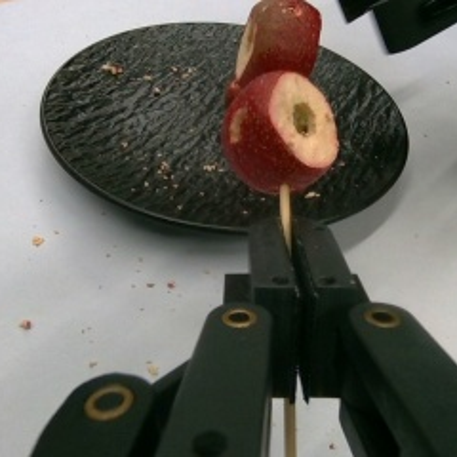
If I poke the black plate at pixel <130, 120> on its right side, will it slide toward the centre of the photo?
No.
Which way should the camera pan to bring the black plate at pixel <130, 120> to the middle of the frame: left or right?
Left.
